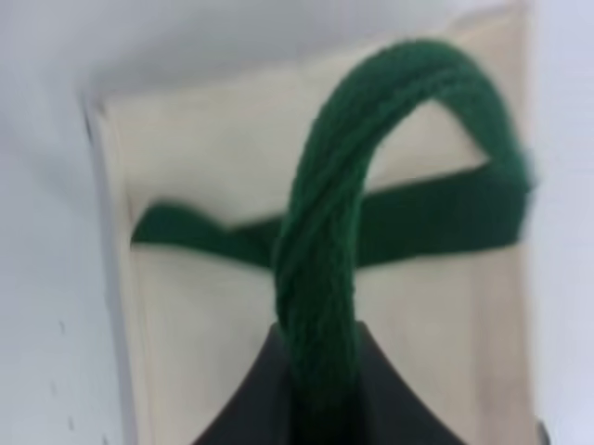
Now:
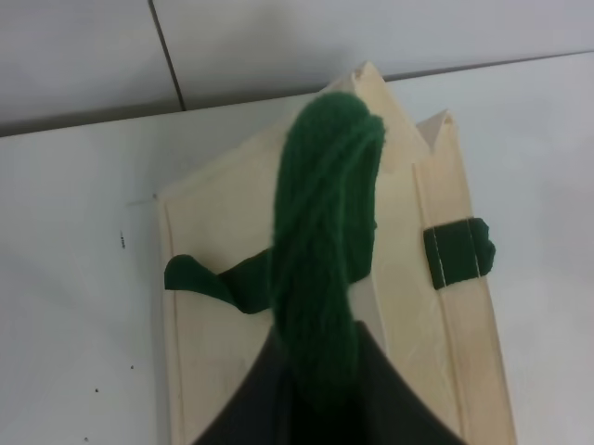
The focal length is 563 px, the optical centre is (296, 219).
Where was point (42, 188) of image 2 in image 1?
out of view
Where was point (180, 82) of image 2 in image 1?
out of view
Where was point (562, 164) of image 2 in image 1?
out of view
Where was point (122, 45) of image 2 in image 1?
out of view
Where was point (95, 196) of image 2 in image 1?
[51, 57]
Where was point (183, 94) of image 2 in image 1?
out of view
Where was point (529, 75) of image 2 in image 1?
out of view
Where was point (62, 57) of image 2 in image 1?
out of view
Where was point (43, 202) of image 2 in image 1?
out of view
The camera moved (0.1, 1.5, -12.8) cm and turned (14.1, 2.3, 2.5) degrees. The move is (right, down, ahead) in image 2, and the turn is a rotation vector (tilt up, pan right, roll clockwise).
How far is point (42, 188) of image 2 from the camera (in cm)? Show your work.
Match in image 1: out of view, so can't triangulate
Estimated depth ≈ 51.9 cm
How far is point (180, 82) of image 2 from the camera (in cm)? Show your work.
Match in image 1: out of view, so can't triangulate
Estimated depth ≈ 57.2 cm
